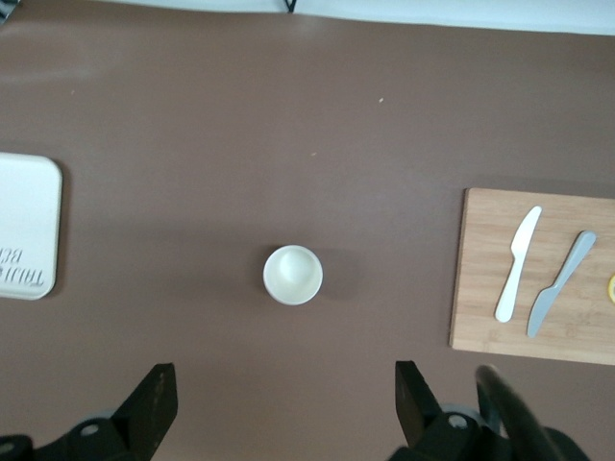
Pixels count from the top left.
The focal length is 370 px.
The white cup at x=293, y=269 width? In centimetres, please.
7.7 cm, roughly.
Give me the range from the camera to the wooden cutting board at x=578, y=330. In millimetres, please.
It's 530 mm away.
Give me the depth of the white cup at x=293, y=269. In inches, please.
Close to 20.6 in.
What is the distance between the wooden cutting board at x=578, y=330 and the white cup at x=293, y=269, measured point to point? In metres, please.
Around 0.419 m, point to point.
